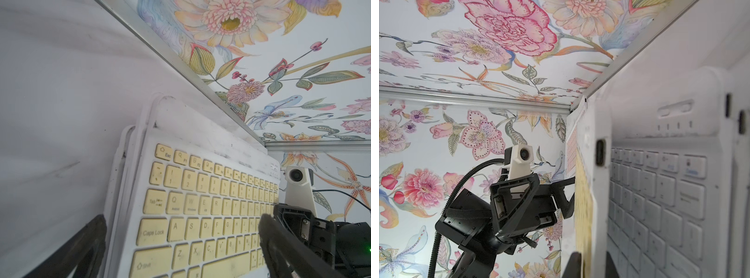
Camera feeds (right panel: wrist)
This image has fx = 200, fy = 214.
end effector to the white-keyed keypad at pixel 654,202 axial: 3.1 cm
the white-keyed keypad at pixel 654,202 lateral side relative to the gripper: right
